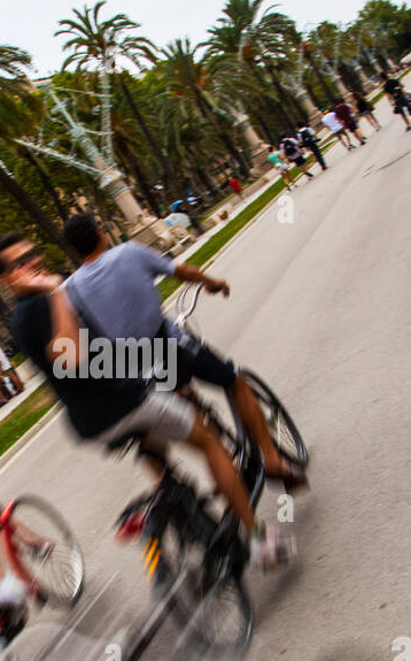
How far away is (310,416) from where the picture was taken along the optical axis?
7.61 m

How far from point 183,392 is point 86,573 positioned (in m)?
2.18

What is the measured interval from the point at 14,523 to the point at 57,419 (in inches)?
388

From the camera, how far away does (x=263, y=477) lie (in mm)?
5445

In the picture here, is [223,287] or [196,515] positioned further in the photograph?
[223,287]

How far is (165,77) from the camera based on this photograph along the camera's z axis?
64974 millimetres

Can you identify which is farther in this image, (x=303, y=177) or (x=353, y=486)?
(x=303, y=177)

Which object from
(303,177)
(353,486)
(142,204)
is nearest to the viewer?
(353,486)

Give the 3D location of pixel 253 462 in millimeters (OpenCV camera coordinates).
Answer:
(272, 762, 5466)

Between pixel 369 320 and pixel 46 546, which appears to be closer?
pixel 46 546

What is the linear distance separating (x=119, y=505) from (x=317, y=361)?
2316mm

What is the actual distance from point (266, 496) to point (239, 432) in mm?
730

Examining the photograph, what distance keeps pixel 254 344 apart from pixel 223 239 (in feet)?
66.3

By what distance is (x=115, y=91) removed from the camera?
5442cm

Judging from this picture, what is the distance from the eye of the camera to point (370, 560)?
484 cm

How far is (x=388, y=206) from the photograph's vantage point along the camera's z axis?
15.6 metres

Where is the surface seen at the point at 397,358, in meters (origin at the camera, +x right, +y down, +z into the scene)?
(1.53, 0.23, 7.78)

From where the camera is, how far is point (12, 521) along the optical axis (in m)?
6.47

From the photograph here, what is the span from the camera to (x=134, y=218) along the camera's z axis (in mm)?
45616

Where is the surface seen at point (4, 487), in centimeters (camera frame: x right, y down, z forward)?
(-257, 200, 1182)

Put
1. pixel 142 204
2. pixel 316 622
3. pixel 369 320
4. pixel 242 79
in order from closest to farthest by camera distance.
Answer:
pixel 316 622 → pixel 369 320 → pixel 242 79 → pixel 142 204

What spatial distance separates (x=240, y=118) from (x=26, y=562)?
63.7 metres

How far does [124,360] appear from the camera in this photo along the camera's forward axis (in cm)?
494
